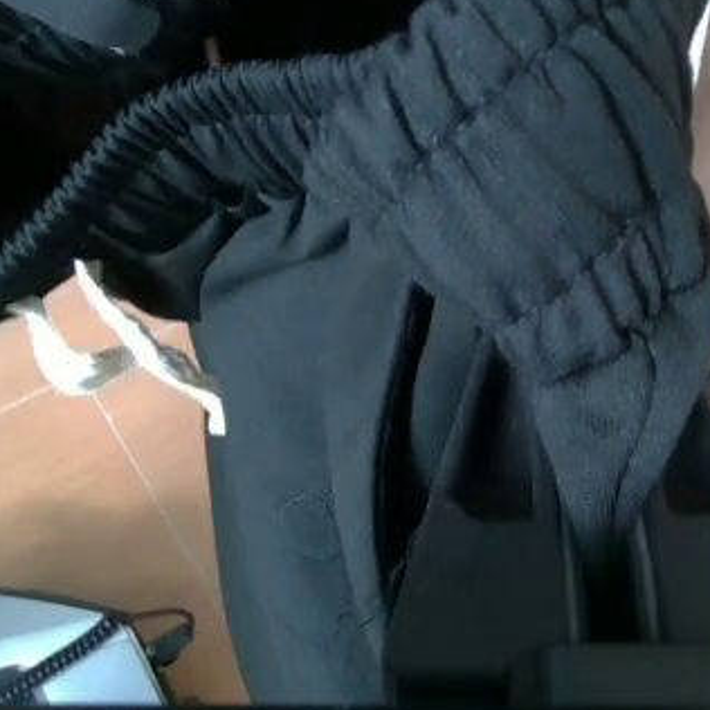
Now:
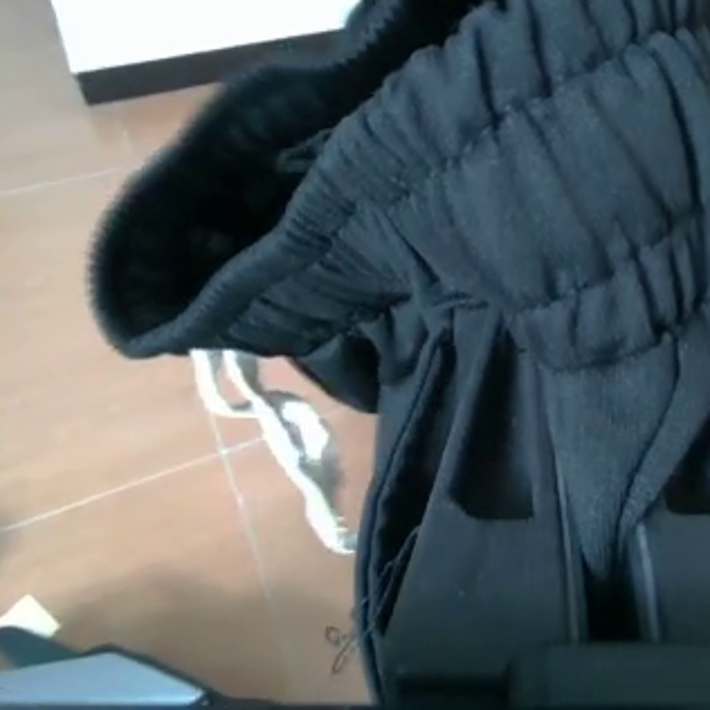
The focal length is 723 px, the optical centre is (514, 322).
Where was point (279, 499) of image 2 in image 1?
[154, 410]
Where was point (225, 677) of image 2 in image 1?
[129, 594]
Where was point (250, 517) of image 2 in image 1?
[124, 433]
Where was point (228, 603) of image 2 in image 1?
[115, 521]
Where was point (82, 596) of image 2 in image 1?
out of view
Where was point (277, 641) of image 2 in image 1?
[175, 549]
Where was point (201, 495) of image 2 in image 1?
[62, 419]
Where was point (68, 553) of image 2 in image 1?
out of view
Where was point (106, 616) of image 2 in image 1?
out of view
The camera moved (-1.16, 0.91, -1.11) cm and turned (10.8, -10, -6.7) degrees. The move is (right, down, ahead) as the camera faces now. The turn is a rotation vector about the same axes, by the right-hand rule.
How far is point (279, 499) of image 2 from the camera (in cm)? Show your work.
Same point in image 1: (154, 410)
Lens distortion: small
Corrected for the turn = (154, 410) rotated by (-10.8, 10, 6.7) degrees = (276, 507)
Parallax in y = 507 - 499 = 8 px, too small to triangulate
Depth by eye ≈ 125.5 cm
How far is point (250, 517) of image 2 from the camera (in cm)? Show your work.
Same point in image 1: (124, 433)
Lens distortion: small
Corrected for the turn = (124, 433) rotated by (-10.8, 10, 6.7) degrees = (245, 526)
Parallax in y = 526 - 517 = 9 px, too small to triangulate
Depth by eye ≈ 122.9 cm
